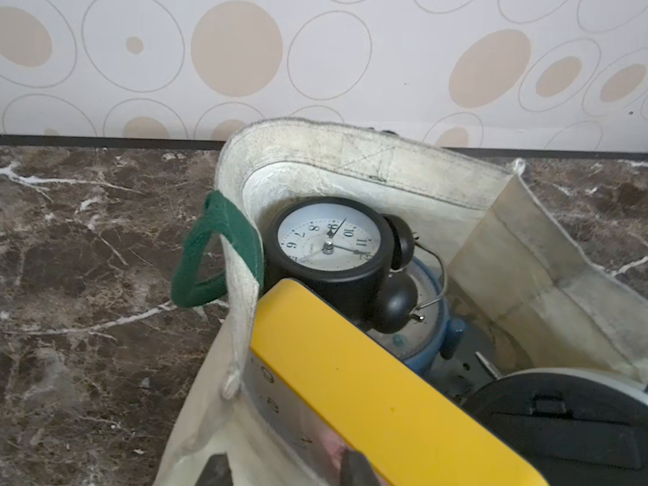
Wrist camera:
<question>Is the gripper's fingertip position past the canvas bag at pixel <577, 319> after moving 28 cm forward?</question>
<answer>yes</answer>
<question>Would the black clock be too far away for the gripper fingertips to reach if they can move at most 30 cm in a straight line?</question>
<answer>no</answer>
<question>Is the canvas bag at pixel <577, 319> located left or right of the gripper in the camera view?</question>
<answer>right</answer>
